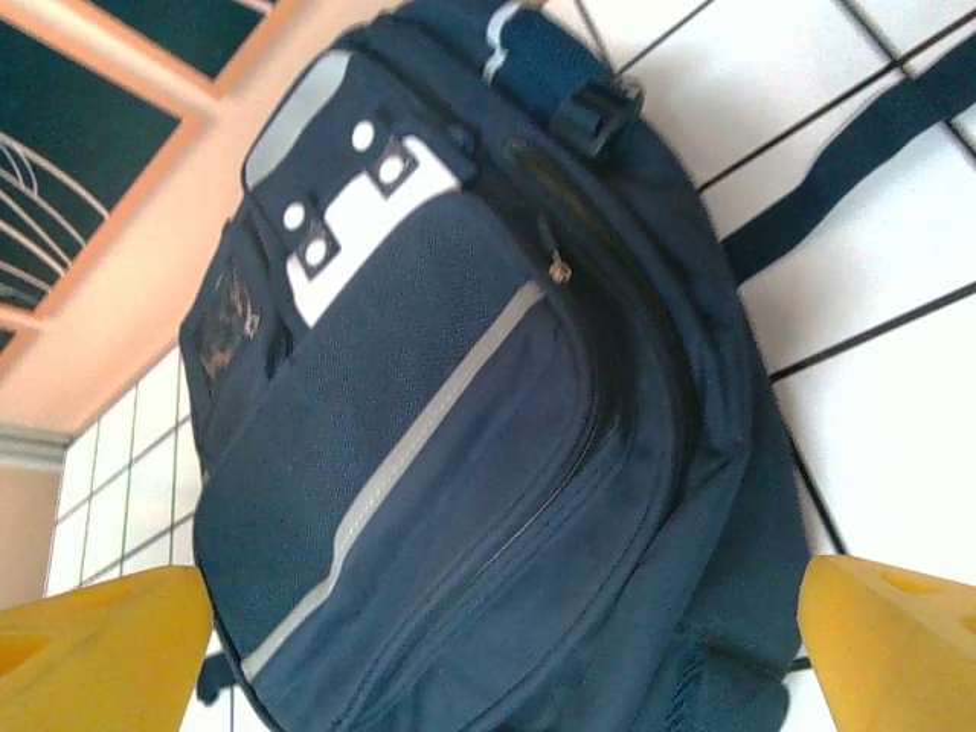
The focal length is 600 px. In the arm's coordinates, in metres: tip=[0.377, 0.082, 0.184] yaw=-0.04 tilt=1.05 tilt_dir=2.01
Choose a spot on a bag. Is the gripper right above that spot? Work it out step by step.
Bag: at (458, 412)
Going straight down, the gripper lands at: (777, 612)
Gap right in the picture ≈ -0.079 m
Gap up in the picture ≈ 0.070 m
Picture right, in the arm's axes = (cos(yaw), sin(yaw)) = (cos(-0.04), sin(-0.04)) = (0.999, -0.040)
Picture up, in the arm's axes = (-sin(yaw), cos(yaw)) = (0.040, 0.999)
Move = gap right × picture right + gap up × picture up = -0.079 × (0.999, -0.040) + 0.070 × (0.040, 0.999) = (-0.076, 0.073) m
New position = tip + move = (0.377, 0.082) + (-0.076, 0.073) = (0.301, 0.155) m
Distance to move = √((-0.076)² + 0.073²) = 0.105 m
Lined up (within 0.02 m)? 0.105 ≥ 0.02, so no
